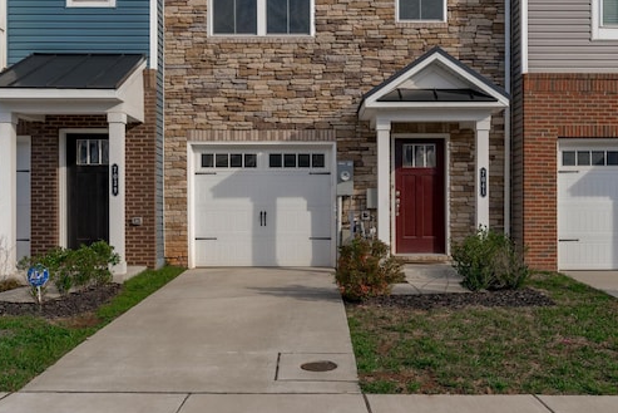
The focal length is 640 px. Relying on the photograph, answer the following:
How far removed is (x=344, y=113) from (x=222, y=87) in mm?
2407

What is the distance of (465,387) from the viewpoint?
5553mm

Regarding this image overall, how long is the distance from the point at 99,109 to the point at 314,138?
3.95m

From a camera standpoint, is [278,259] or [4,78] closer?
[4,78]

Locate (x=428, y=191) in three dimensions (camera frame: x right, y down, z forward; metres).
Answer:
(2.33, -0.30, 12.45)

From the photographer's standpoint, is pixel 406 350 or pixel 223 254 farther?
pixel 223 254

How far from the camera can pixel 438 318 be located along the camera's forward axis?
7.93 m

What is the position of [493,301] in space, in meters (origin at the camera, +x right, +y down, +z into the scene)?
(2.52, 1.30, 8.74)

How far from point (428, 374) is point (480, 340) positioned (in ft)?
4.23

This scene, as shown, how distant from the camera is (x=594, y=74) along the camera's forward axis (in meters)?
11.6

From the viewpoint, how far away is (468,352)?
651cm

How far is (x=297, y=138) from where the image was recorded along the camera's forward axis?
484 inches

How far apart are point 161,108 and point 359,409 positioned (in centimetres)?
867

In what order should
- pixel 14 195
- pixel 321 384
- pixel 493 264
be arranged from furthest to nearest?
pixel 14 195, pixel 493 264, pixel 321 384

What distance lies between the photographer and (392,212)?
12.4m

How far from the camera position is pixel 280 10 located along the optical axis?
12.3 m

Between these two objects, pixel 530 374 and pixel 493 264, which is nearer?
pixel 530 374

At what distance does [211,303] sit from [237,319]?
1.13 meters

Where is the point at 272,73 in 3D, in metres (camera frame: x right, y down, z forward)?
(-0.70, -2.57, 12.30)

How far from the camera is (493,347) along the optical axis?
664cm

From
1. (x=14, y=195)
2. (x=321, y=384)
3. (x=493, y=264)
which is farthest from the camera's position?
(x=14, y=195)

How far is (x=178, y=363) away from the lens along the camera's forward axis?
634 cm

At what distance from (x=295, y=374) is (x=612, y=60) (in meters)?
9.07
